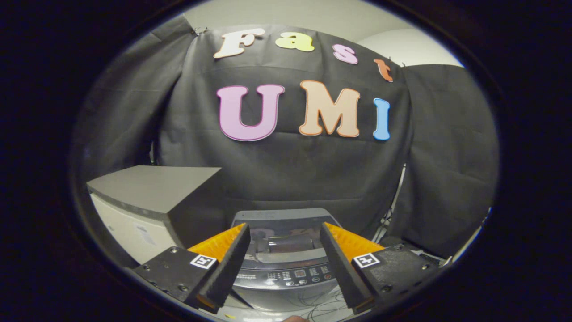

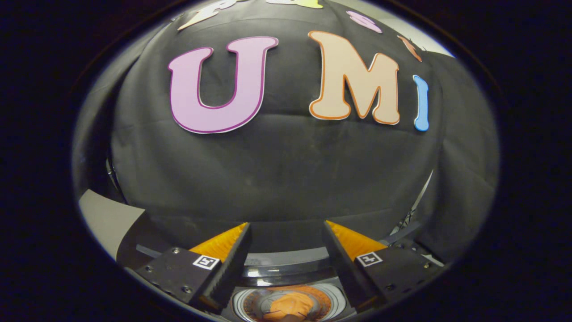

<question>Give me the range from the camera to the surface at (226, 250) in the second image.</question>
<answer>0.087m</answer>
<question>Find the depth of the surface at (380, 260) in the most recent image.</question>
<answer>0.057m</answer>
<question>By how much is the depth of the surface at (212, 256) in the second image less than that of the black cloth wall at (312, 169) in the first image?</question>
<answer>0.612m</answer>
